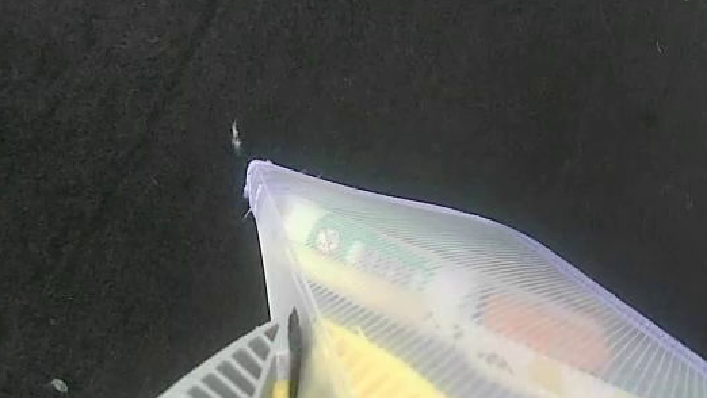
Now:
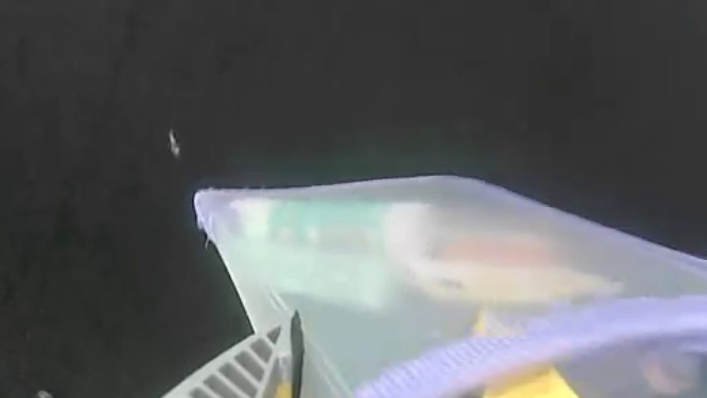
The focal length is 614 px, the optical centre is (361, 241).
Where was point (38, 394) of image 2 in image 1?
[52, 383]
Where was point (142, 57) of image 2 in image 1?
[216, 37]
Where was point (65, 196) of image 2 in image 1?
[112, 177]
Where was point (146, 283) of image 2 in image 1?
[184, 283]
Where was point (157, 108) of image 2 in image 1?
[224, 96]
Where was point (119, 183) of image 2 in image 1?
[172, 171]
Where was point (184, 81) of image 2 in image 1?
[257, 71]
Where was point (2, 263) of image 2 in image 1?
[33, 239]
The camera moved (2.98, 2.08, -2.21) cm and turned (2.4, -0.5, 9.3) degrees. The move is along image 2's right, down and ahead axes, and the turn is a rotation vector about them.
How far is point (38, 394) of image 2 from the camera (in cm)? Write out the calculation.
Same point in image 1: (52, 383)
Lens distortion: small
Corrected for the turn = (52, 383) rotated by (-2.4, 0.5, -9.3) degrees = (84, 458)
Shift in y = 458 - 394 = 64 px
Pixels from centre = 458 - 241 = 217 px
Depth = (focal length * move down - pixels from centre * move ahead) / shift = (614 * 2.08 - 217 * (-2.21)) / 64 = (1277.12 - (-479.57)) / 64 = 1756.69 / 64 = 27.4 cm
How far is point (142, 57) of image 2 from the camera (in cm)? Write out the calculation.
Same point in image 1: (216, 37)
Lens distortion: small
Corrected for the turn = (216, 37) rotated by (-2.4, 0.5, -9.3) degrees = (195, 91)
Shift in x = 195 - 142 = 53 px
Pixels from centre = 195 - 361 = -166 px
Depth = (focal length * move right - pixels from centre * move ahead) / shift = (614 * 2.98 - (-166) * (-2.21)) / 53 = (1829.72 - 366.86) / 53 = 1462.86 / 53 = 27.6 cm
